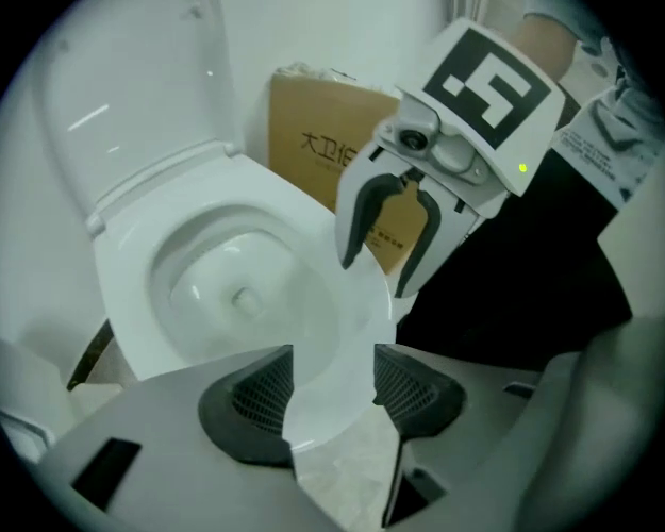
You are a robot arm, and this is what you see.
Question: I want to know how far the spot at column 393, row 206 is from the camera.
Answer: 54.5 cm

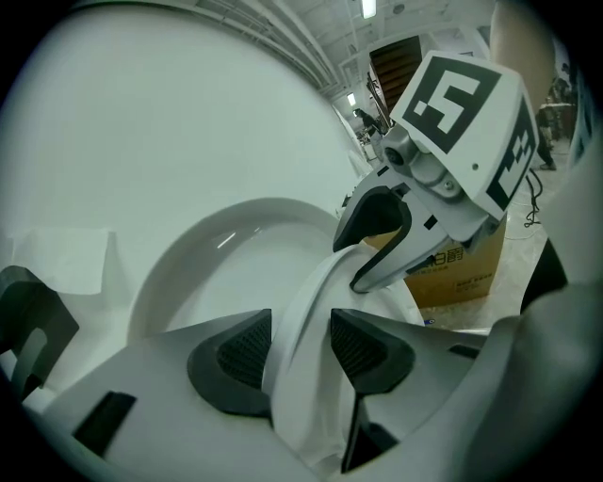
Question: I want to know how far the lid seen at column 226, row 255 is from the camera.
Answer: 13.7 cm

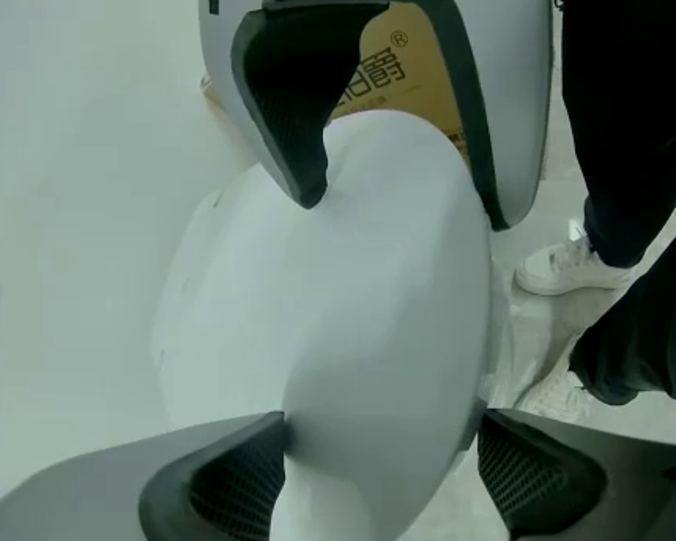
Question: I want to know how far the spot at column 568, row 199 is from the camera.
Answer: 46.6 cm

